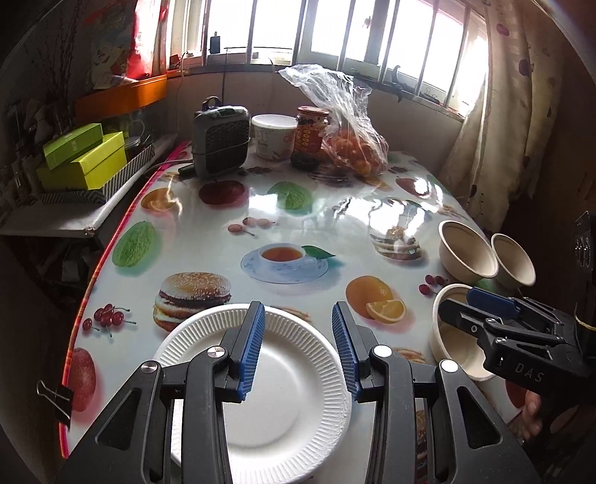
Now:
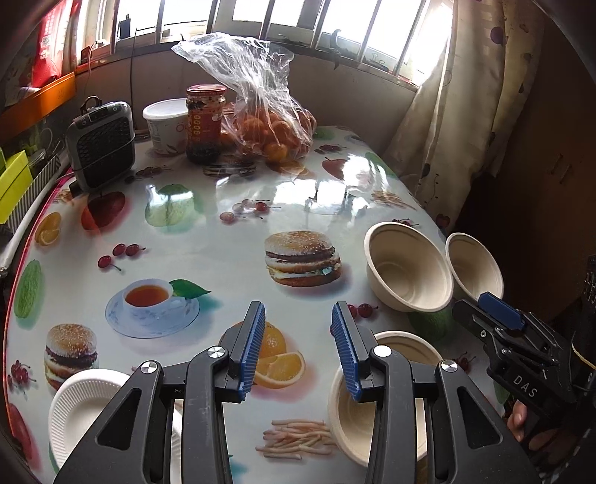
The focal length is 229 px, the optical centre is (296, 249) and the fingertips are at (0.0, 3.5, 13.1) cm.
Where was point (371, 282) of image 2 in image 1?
[444, 260]
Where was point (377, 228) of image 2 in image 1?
[445, 223]
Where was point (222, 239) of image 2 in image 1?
[336, 223]
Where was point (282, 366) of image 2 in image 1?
[391, 308]
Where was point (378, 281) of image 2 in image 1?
[453, 256]
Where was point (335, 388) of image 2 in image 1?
[434, 325]
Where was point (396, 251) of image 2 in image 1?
[457, 245]
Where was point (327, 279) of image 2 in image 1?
[412, 257]
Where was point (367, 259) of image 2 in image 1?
[442, 242]
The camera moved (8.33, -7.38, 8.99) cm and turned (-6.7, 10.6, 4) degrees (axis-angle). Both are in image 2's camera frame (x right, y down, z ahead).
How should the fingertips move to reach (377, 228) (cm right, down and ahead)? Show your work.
Match in image 1: (445, 223)
Lens distortion: too large to triangulate
Depth ≈ 26.8 cm
Right of the camera ≈ 10.0 cm
Down from the camera ≈ -2.6 cm
From the fingertips = (right, down, depth) - fingertips = (10.0, -2.6, 26.8) - (0.0, 3.5, 13.1) = (10.0, -6.1, 13.7) cm
Would closing now pinch that exact spot? no
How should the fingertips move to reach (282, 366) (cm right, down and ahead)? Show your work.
Match in image 1: (391, 308)
Lens distortion: too large to triangulate
Depth ≈ 19.2 cm
Right of the camera ≈ -1.3 cm
Down from the camera ≈ 10.8 cm
From the fingertips = (right, down, depth) - fingertips = (-1.3, 10.8, 19.2) - (0.0, 3.5, 13.1) = (-1.3, 7.3, 6.1) cm
Would closing now pinch that exact spot? no
